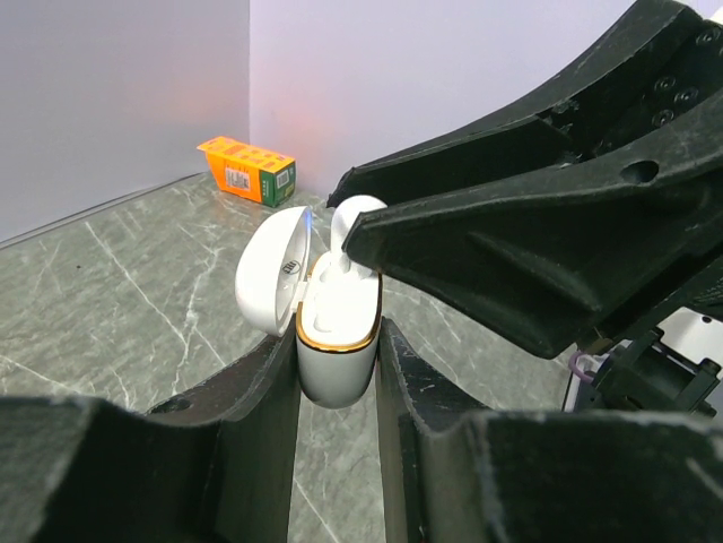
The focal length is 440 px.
Out of the point at (146, 292) and the open charging case at (336, 339), closest to the camera is the open charging case at (336, 339).
Out of the point at (72, 156) and the point at (489, 320), closest to the camera is the point at (489, 320).
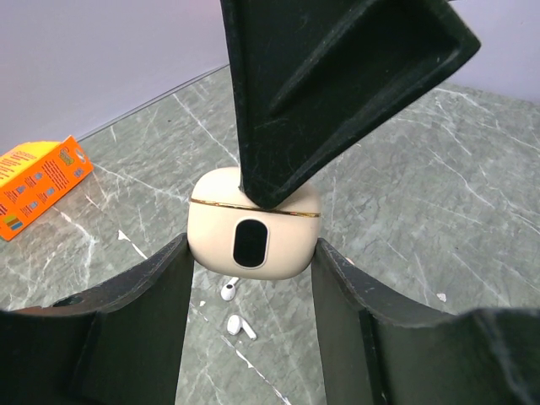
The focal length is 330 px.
Out of the beige charging case at (254, 232) and the point at (349, 102), closest to the camera is the point at (349, 102).
Out of the point at (245, 102) and the point at (275, 294), closest to the camera is the point at (245, 102).
